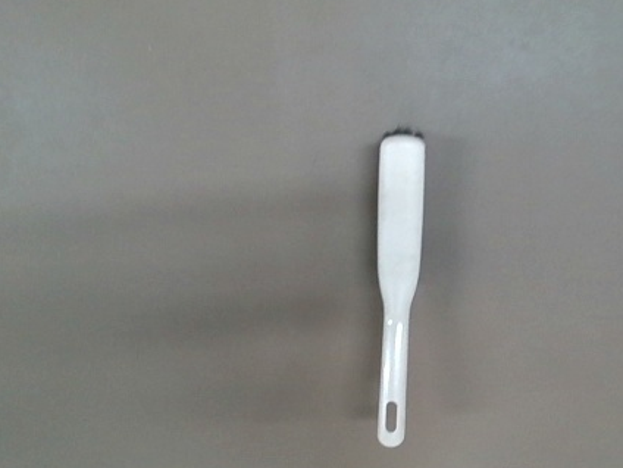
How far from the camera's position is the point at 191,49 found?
1.768ft

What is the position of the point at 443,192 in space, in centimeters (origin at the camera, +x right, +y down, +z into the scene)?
(12.4, -3.9, 53.0)

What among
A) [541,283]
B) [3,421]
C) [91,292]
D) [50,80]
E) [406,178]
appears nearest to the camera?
[406,178]

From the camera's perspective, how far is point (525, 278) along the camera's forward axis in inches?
21.06

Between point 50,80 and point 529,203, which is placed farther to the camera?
point 50,80

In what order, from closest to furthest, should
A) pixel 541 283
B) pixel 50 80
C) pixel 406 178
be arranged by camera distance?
pixel 406 178, pixel 541 283, pixel 50 80

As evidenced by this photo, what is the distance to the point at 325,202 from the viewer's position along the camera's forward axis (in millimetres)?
551

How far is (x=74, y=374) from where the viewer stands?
0.636m

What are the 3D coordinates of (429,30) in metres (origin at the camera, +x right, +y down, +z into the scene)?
(0.104, -0.178, 0.501)

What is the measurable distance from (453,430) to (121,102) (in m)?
0.465

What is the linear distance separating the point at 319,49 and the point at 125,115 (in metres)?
0.194

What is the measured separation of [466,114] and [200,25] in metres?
0.251

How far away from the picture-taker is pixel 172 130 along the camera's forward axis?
1.833 ft

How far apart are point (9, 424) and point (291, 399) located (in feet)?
1.067

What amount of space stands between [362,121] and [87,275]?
0.322 m

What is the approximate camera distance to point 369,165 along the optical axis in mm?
536

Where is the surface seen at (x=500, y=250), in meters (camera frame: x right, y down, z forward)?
(0.182, 0.016, 0.533)

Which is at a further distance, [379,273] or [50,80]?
[50,80]

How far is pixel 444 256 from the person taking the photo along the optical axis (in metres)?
0.544

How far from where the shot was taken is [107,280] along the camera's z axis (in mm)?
605

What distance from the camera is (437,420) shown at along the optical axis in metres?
0.582

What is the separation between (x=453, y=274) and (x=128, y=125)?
34.0cm

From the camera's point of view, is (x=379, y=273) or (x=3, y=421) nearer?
(x=379, y=273)
